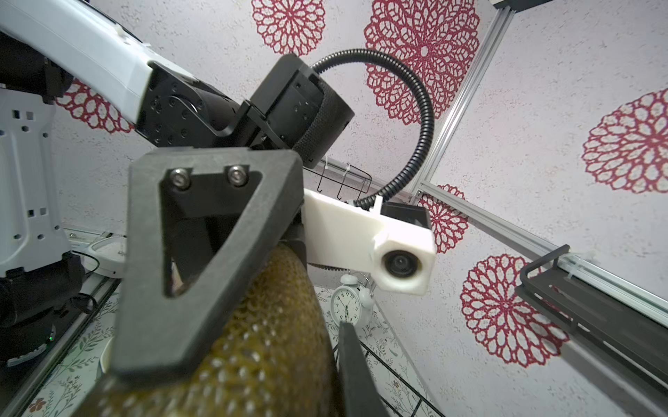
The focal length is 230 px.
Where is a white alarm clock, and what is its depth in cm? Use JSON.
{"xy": [351, 304], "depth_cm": 62.2}
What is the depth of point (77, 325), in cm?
37.8
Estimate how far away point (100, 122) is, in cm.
52.4
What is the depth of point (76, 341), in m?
0.373
